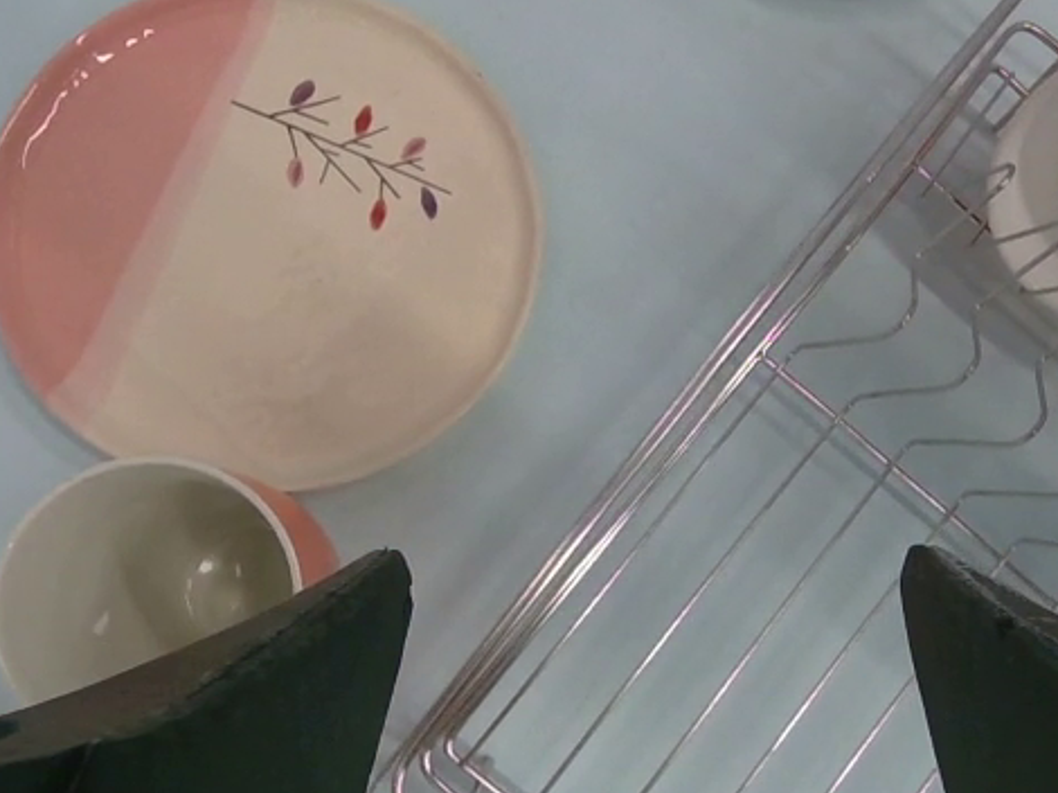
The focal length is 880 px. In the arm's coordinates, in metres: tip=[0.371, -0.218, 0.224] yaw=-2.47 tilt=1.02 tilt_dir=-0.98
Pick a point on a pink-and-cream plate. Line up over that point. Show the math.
Pink-and-cream plate: pixel (262, 226)
Going straight down, the gripper lands at: (593, 582)
Error right in the image ≈ -0.134 m
Error up in the image ≈ 0.141 m
Image right, in the arm's axes = (cos(yaw), sin(yaw)) = (cos(-2.47), sin(-2.47)) = (-0.783, -0.622)
Image up, in the arm's axes = (-sin(yaw), cos(yaw)) = (0.622, -0.783)
Move = error right × image right + error up × image up = -0.134 × (-0.783, -0.622) + 0.141 × (0.622, -0.783) = (0.193, -0.027) m
Goal = tip + move = (0.371, -0.218) + (0.193, -0.027) = (0.564, -0.245) m
Length of the move = √(0.193² + (-0.027)²) = 0.195 m
Lined up already (within 0.02 m)? 0.195 ≥ 0.02, so no
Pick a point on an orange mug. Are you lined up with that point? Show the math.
Orange mug: pixel (142, 575)
Going straight down, the gripper lands at: (593, 582)
Error right in the image ≈ -0.158 m
Error up in the image ≈ 0.002 m
Image right, in the arm's axes = (cos(yaw), sin(yaw)) = (cos(-2.47), sin(-2.47)) = (-0.783, -0.622)
Image up, in the arm's axes = (-sin(yaw), cos(yaw)) = (0.622, -0.783)
Move = error right × image right + error up × image up = -0.158 × (-0.783, -0.622) + 0.002 × (0.622, -0.783) = (0.125, 0.097) m
Goal = tip + move = (0.371, -0.218) + (0.125, 0.097) = (0.496, -0.121) m
Length of the move = √(0.125² + 0.097²) = 0.158 m
Lined up (within 0.02 m)? 0.158 ≥ 0.02, so no
